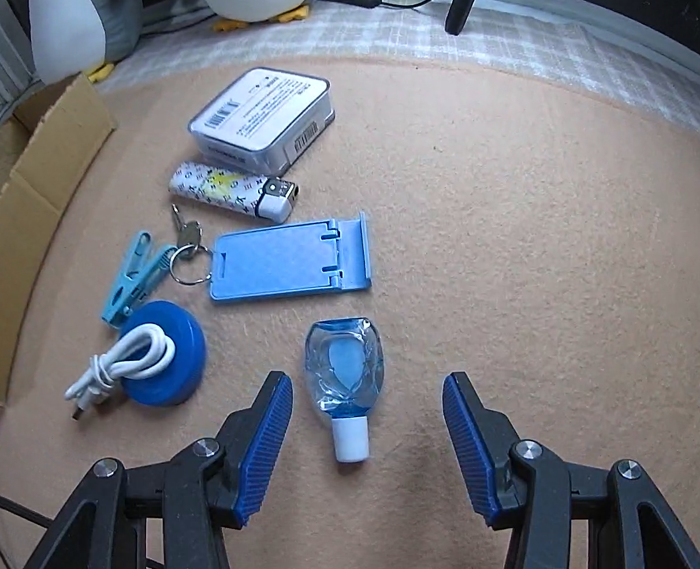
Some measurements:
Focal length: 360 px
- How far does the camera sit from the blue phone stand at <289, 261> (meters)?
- 0.163m
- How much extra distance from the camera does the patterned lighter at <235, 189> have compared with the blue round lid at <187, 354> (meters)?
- 0.036m
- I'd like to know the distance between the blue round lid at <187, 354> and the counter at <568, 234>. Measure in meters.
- 0.192m
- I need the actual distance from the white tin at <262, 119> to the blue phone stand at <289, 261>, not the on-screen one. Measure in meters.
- 0.084m
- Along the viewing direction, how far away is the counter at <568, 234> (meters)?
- 0.159m
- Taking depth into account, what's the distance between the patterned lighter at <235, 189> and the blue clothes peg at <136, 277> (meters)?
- 0.070m
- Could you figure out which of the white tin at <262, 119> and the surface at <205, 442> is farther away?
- the white tin at <262, 119>
